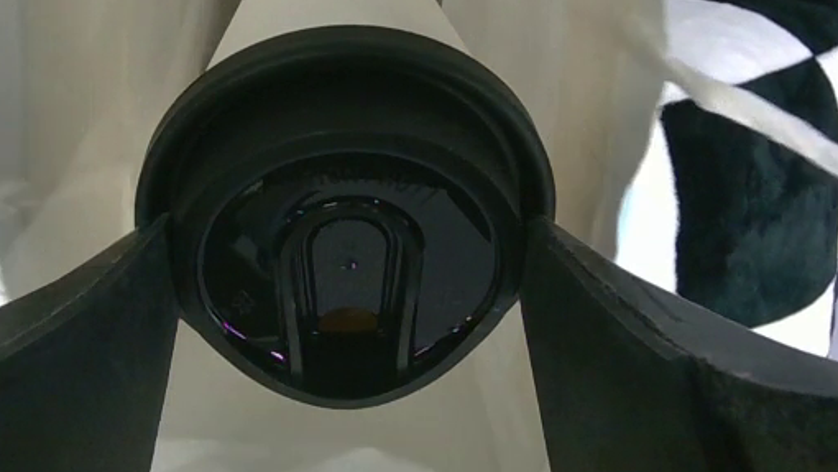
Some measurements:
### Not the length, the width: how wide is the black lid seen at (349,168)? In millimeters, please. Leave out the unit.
76

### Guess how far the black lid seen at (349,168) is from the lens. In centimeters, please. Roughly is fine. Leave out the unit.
13

